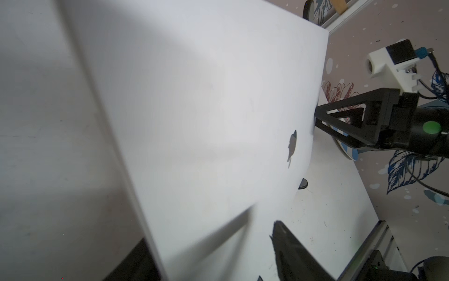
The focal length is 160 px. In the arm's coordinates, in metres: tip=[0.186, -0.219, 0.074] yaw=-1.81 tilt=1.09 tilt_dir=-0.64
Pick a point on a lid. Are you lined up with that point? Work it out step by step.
Lid: at (206, 121)
Spot straight below the gripper: (222, 226)
Offset right in the picture: about -0.040 m
Offset up in the picture: about 0.032 m
Picture right, in the arm's axes = (cos(yaw), sin(yaw)) = (cos(-1.81), sin(-1.81)) = (-0.237, -0.972)
Picture up, in the arm's axes = (-sin(yaw), cos(yaw)) = (0.972, -0.237)
Move = offset right * picture right + offset up * picture up = -0.040 * (-0.237, -0.972) + 0.032 * (0.972, -0.237) = (0.041, 0.031) m
Target = tip + move = (0.186, -0.219) + (0.041, 0.031) = (0.227, -0.188) m
Length of the move = sqrt(0.041^2 + 0.031^2) = 0.051 m
Lined up (within 0.02 m)? 0.051 >= 0.02, so no
